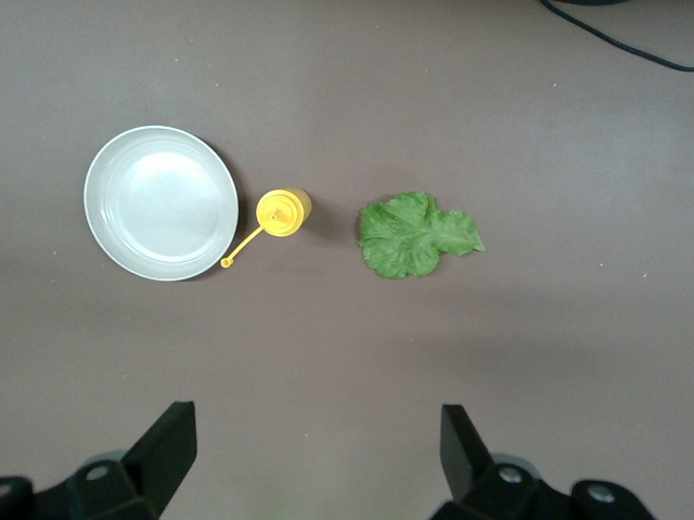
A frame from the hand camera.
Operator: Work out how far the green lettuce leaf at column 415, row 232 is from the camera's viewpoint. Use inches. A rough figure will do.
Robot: 22 inches
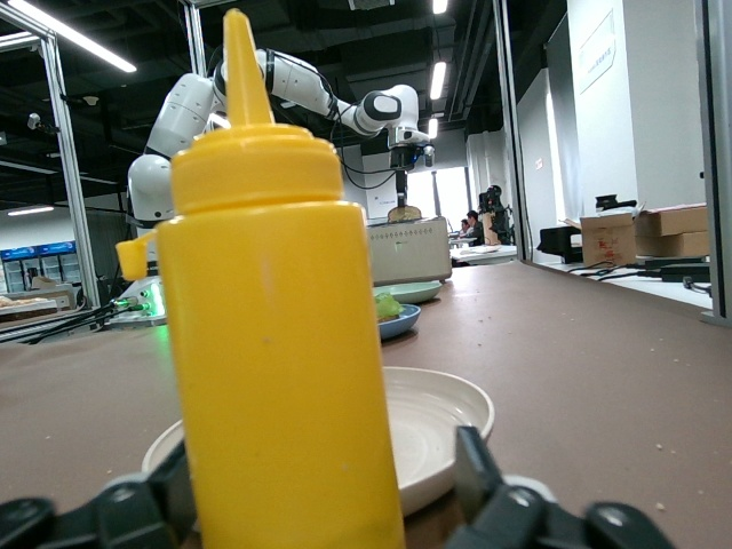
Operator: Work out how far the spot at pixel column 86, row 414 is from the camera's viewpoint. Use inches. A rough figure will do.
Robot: 16 inches
